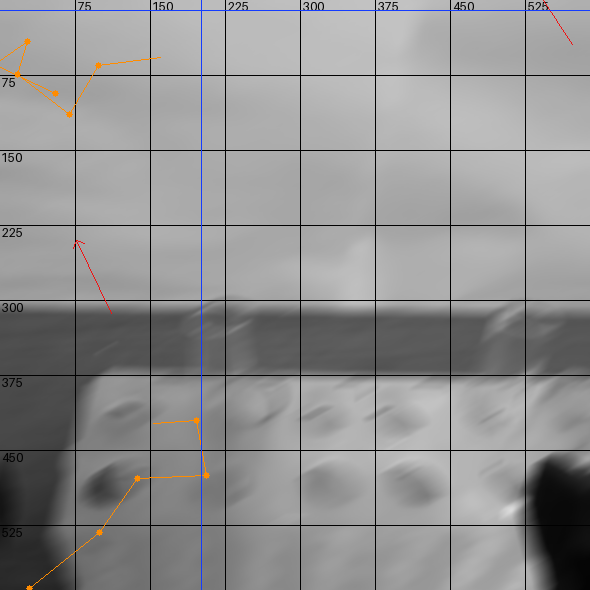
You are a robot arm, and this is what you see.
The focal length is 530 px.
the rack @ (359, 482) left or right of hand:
right
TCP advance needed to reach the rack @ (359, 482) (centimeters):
5.4
